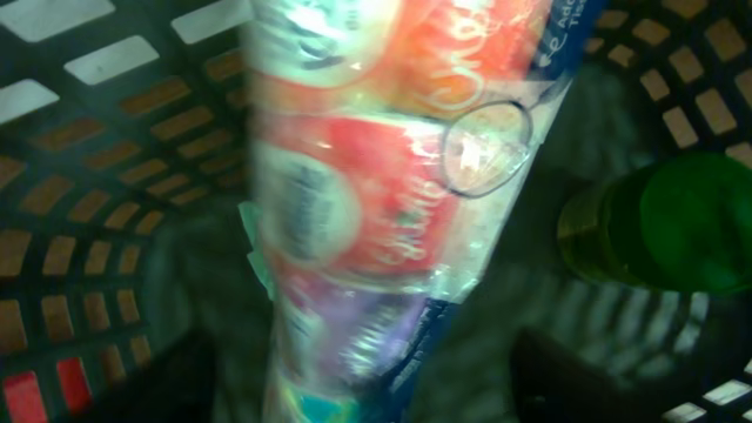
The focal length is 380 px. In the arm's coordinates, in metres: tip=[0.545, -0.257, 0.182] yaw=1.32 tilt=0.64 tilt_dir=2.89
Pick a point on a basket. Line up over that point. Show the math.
Basket: pixel (106, 129)
Spot straight below the gripper: (374, 307)
Offset right in the image ≈ -0.109 m
Offset up in the image ≈ 0.075 m
Image right, in the arm's axes = (cos(yaw), sin(yaw)) = (cos(1.32), sin(1.32)) = (0.248, 0.969)
Image up, in the arm's axes = (-sin(yaw), cos(yaw)) = (-0.969, 0.248)
Move = offset right × image right + offset up × image up = -0.109 × (0.248, 0.969) + 0.075 × (-0.969, 0.248) = (-0.100, -0.087) m
Goal = tip + move = (0.545, -0.257) + (-0.100, -0.087) = (0.445, -0.344) m
Length of the move = √((-0.100)² + (-0.087)²) = 0.133 m
Lined up already (within 0.02 m)? 0.133 ≥ 0.02, so no
